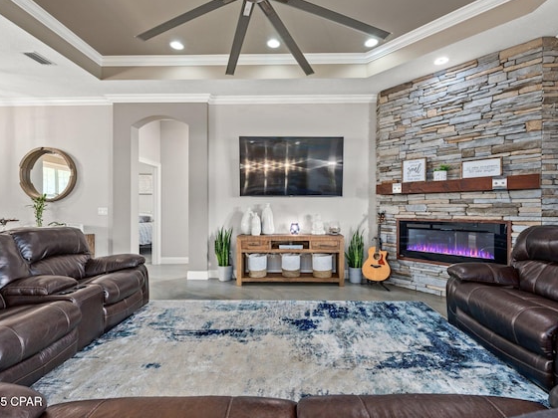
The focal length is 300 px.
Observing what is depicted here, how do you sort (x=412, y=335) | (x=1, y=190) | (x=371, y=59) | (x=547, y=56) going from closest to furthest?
1. (x=412, y=335)
2. (x=547, y=56)
3. (x=371, y=59)
4. (x=1, y=190)

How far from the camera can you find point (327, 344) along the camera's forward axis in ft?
7.33

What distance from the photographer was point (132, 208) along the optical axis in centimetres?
496

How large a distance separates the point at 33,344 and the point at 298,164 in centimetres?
380

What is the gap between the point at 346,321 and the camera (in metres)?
2.68

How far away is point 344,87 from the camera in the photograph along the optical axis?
4407 mm

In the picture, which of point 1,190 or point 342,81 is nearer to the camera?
point 342,81

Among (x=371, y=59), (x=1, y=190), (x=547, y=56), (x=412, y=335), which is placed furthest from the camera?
(x=1, y=190)

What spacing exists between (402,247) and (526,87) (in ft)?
7.95

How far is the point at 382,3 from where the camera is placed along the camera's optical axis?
9.84 feet

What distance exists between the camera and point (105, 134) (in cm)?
504

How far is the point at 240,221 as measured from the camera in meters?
4.92

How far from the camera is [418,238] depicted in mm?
4206

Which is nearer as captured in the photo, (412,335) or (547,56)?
(412,335)

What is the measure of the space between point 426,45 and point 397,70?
465mm

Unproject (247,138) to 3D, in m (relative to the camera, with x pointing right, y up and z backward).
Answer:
(-0.50, 1.14, -4.82)

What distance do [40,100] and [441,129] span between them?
6.27 meters

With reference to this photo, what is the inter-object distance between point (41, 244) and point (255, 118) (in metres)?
3.32

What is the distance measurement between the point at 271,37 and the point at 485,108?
2.76m

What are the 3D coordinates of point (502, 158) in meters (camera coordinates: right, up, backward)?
(2.64, 0.59, -3.39)

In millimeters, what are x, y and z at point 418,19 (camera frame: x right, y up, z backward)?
(1558, 2121, -3247)

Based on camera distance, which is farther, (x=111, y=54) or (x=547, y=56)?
(x=111, y=54)

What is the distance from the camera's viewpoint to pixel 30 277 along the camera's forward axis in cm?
238
